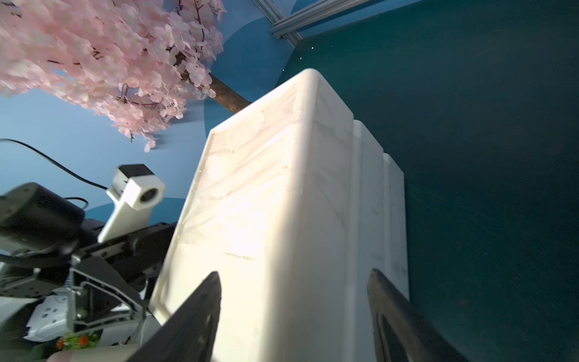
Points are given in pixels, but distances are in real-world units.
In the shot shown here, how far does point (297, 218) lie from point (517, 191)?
0.252m

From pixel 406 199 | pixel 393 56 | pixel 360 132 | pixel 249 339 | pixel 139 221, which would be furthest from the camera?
pixel 393 56

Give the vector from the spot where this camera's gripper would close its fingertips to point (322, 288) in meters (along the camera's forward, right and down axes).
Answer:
(0.037, 0.021, 0.021)

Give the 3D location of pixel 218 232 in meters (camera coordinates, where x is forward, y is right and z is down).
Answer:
(0.175, -0.062, 0.050)

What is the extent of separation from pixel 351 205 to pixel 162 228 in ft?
0.765

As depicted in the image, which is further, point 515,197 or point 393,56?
point 393,56

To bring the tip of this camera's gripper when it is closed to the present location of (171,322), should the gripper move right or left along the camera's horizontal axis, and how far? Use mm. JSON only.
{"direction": "left", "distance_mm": 40}

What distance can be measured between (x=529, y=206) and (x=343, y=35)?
530 mm

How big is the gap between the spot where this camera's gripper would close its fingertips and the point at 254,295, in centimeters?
3.8

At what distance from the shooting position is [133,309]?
0.196 meters

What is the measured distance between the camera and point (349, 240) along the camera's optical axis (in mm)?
163

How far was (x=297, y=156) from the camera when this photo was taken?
14.2 cm

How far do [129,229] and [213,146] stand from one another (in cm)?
13.1

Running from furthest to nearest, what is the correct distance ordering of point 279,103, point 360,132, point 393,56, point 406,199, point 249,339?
point 393,56 → point 406,199 → point 360,132 → point 279,103 → point 249,339

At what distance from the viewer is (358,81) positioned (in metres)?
0.452

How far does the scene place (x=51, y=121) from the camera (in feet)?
1.634

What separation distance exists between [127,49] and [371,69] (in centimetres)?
48.4

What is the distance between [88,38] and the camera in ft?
1.118

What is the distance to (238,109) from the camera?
0.567 meters

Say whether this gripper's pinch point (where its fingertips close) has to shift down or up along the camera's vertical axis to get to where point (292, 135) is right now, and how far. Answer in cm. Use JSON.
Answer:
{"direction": "up", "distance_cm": 7.5}

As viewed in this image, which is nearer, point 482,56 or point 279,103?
point 279,103

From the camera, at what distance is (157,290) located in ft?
0.676

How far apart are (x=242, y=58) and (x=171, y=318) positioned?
2.439ft

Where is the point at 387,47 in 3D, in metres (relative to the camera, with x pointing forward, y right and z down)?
(0.428, 0.207, -0.242)

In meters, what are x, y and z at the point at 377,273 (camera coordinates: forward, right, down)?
(0.091, 0.039, 0.043)

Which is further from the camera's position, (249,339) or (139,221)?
(139,221)

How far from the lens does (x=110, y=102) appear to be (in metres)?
0.471
